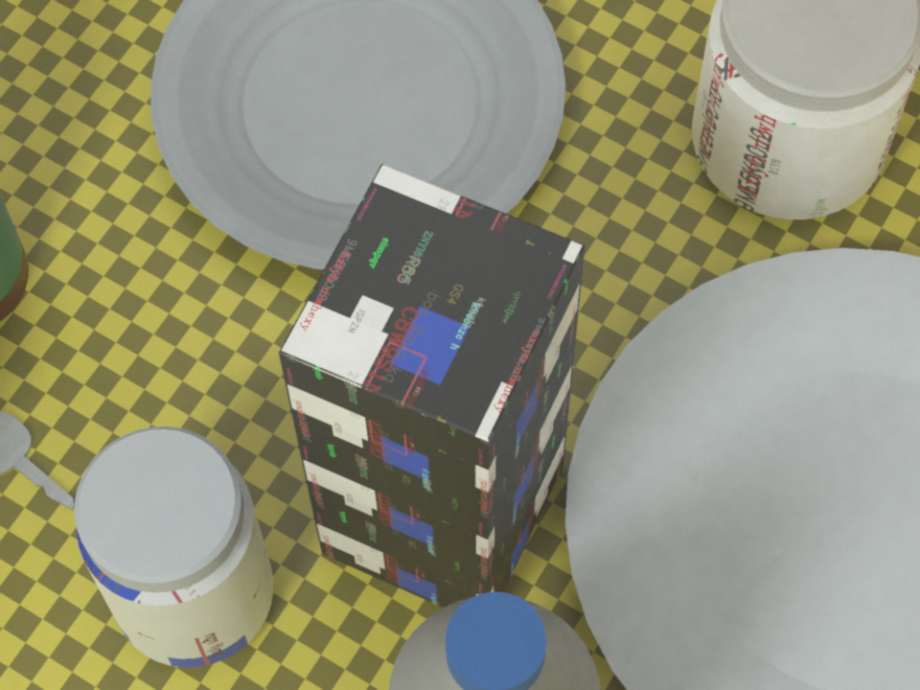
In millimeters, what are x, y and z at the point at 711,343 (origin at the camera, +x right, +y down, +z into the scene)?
(106, -1, 877)

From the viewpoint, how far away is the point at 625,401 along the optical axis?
2.835ft

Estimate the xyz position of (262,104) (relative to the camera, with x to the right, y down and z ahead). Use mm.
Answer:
(-89, -108, 937)

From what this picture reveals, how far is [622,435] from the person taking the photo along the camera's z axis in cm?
85.9

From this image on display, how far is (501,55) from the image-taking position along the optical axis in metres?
0.939

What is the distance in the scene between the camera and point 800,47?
0.829 m

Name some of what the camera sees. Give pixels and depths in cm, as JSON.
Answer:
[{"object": "plate", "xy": [349, 104], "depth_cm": 93.6}, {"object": "jar", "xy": [174, 545], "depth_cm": 74.1}]

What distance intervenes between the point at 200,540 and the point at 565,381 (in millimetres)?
146

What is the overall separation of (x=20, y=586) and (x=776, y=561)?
308 mm

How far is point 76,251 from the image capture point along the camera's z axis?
911mm

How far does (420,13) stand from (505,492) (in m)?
0.302

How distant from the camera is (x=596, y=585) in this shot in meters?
0.830

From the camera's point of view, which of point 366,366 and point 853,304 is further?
point 853,304

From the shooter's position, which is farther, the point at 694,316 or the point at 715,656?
the point at 694,316

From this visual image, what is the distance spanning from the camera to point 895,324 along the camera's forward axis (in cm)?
88.2

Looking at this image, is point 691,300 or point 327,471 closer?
point 327,471

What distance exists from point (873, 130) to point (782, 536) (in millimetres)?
170

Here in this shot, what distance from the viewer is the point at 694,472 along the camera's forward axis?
2.824 feet
